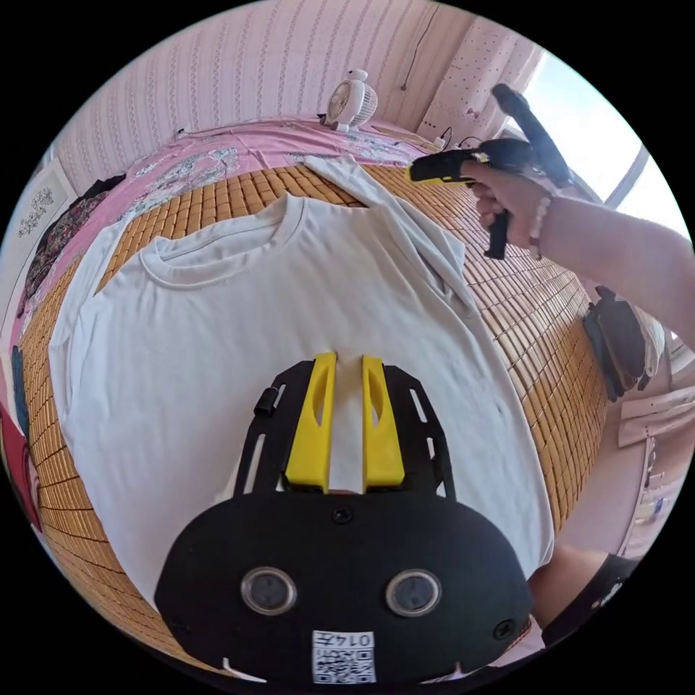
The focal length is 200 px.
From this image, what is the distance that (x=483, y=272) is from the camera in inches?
12.78

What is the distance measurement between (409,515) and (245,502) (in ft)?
0.15

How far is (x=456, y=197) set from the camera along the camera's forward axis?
473 millimetres

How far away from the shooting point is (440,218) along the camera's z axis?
1.248ft

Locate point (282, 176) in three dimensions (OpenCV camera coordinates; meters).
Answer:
(-0.157, -0.415, 0.351)

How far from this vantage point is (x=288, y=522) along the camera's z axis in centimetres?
4.3

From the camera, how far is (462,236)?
369 mm

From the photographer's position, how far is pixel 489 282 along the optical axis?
315 millimetres

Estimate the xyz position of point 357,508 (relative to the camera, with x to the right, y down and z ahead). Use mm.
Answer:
(2, 43, 47)

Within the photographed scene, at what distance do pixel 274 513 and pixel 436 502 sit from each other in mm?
47

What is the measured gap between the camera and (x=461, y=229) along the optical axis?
14.95 inches

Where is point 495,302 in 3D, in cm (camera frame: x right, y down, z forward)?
(25.3, -8.9, 29.4)

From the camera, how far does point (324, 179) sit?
0.36 meters

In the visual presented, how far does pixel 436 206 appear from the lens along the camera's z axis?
1.326ft
